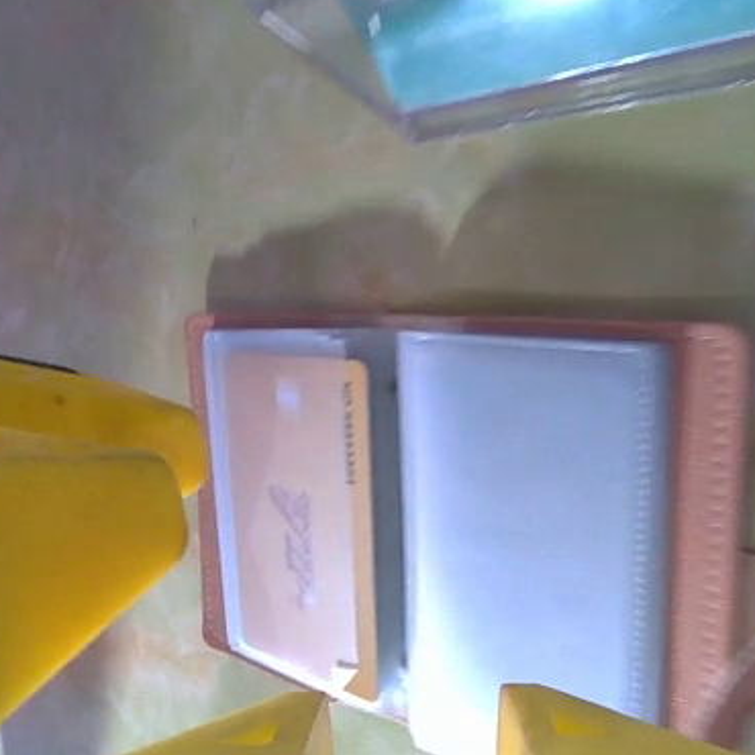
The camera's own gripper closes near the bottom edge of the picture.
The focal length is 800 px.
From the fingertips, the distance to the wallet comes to 7.9 cm.
